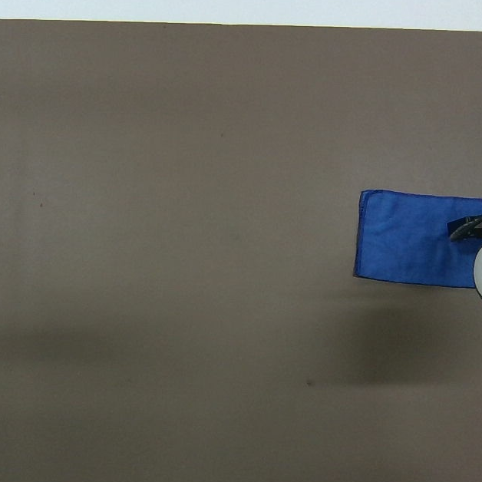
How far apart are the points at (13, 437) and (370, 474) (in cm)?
56.3
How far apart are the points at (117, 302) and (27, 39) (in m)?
0.469
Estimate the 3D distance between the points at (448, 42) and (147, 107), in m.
0.520
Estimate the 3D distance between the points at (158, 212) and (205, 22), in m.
0.334
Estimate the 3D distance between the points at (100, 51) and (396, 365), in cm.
71.2
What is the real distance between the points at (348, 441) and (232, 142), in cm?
52.1
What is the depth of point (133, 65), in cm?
88.1
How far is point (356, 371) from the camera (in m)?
0.840
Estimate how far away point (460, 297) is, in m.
0.847
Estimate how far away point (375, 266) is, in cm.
84.5
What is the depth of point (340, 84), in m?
0.880
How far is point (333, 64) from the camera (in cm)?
88.1
